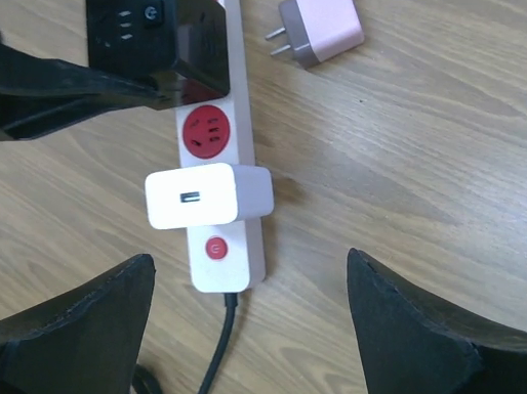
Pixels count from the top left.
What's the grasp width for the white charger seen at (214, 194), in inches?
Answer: 1.2 in or so.
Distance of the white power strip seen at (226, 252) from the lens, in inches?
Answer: 10.8 in from the camera.
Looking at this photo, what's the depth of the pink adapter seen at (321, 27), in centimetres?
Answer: 24.9 cm, roughly.
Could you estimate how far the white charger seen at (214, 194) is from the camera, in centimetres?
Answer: 20.9 cm from the camera.
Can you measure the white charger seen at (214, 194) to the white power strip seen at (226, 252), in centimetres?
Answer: My estimate is 7.4 cm.
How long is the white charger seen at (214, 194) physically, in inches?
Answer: 2.9 in end to end.
